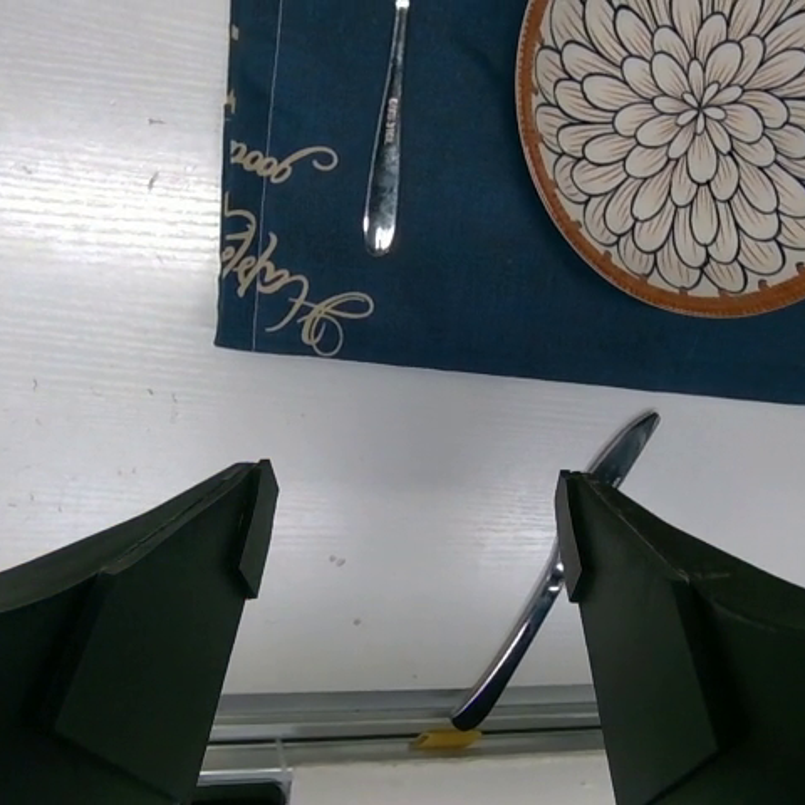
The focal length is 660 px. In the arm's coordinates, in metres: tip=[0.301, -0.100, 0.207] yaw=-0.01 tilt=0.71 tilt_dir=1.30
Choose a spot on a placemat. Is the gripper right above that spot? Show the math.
Placemat: pixel (480, 289)
Where the gripper would land: (344, 365)
Gap right in the image ≈ 0.070 m
Gap up in the image ≈ 0.039 m
Image right, in the arm's axes = (cos(yaw), sin(yaw)) = (cos(-0.01), sin(-0.01)) = (1.000, -0.010)
Image up, in the arm's axes = (-sin(yaw), cos(yaw)) = (0.010, 1.000)
Move = gap right × image right + gap up × image up = 0.070 × (1.000, -0.010) + 0.039 × (0.010, 1.000) = (0.070, 0.038) m
Goal = tip + move = (0.301, -0.100) + (0.070, 0.038) = (0.371, -0.062) m
Distance to move = √(0.070² + 0.038²) = 0.080 m
Lined up (within 0.02 m)? 0.080 ≥ 0.02, so no
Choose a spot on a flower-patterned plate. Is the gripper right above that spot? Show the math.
Flower-patterned plate: pixel (681, 121)
Where the gripper would land: (344, 365)
Gap right in the image ≈ 0.167 m
Gap up in the image ≈ 0.122 m
Image right, in the arm's axes = (cos(yaw), sin(yaw)) = (cos(-0.01), sin(-0.01)) = (1.000, -0.010)
Image up, in the arm's axes = (-sin(yaw), cos(yaw)) = (0.010, 1.000)
Move = gap right × image right + gap up × image up = 0.167 × (1.000, -0.010) + 0.122 × (0.010, 1.000) = (0.168, 0.120) m
Goal = tip + move = (0.301, -0.100) + (0.168, 0.120) = (0.469, 0.020) m
Distance to move = √(0.168² + 0.120²) = 0.206 m
Lined up (within 0.02 m)? 0.206 ≥ 0.02, so no
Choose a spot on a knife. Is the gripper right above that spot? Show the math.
Knife: pixel (618, 457)
Where the gripper would land: (344, 365)
Gap right in the image ≈ 0.155 m
Gap up in the image ≈ -0.055 m
Image right, in the arm's axes = (cos(yaw), sin(yaw)) = (cos(-0.01), sin(-0.01)) = (1.000, -0.010)
Image up, in the arm's axes = (-sin(yaw), cos(yaw)) = (0.010, 1.000)
Move = gap right × image right + gap up × image up = 0.155 × (1.000, -0.010) + (-0.055) × (0.010, 1.000) = (0.154, -0.057) m
Goal = tip + move = (0.301, -0.100) + (0.154, -0.057) = (0.455, -0.157) m
Distance to move = √(0.154² + (-0.057)²) = 0.164 m
Lined up (within 0.02 m)? 0.164 ≥ 0.02, so no
